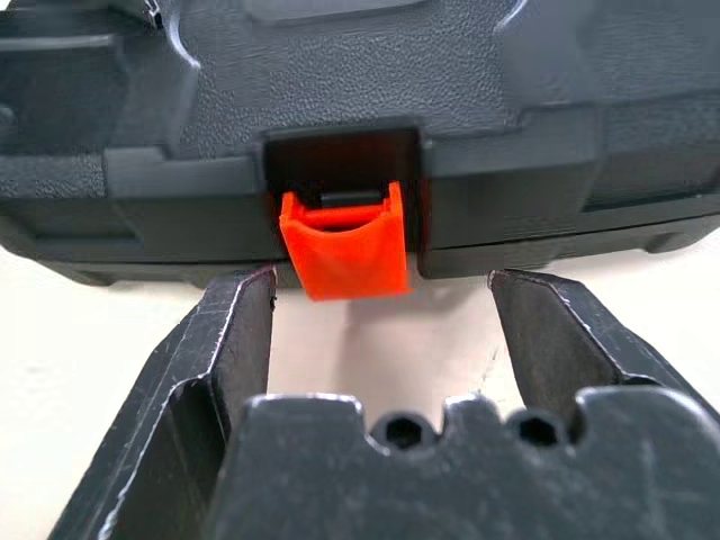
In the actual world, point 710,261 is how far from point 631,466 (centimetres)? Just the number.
11.8
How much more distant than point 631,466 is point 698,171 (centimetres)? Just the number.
5.6
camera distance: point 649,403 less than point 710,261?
Yes
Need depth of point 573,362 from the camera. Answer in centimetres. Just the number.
7.1
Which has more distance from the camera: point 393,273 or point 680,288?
point 680,288
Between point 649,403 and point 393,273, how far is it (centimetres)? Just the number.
6.4
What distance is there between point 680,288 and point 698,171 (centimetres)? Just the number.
4.3
